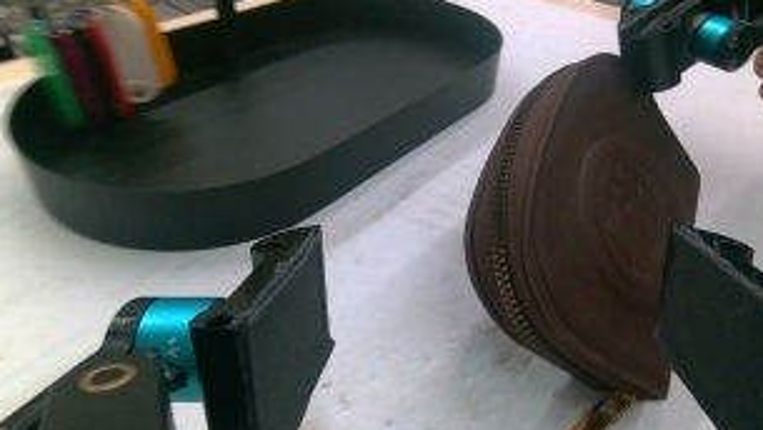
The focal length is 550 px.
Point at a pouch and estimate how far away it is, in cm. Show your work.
Location: (586, 188)
Edge pixels: (531, 91), (651, 398)
Span in pixels = √((651 - 531)² + (398 - 91)²) = 330 px
True span ≈ 10.7 cm
Depth = focal length × true span / span in pixels = 550 × 10.7 / 330 = 17.8 cm
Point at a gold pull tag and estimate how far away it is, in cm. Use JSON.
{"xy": [601, 416], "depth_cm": 17.8}
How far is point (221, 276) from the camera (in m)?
0.216
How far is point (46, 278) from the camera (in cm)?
20.5
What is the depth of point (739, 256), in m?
0.091
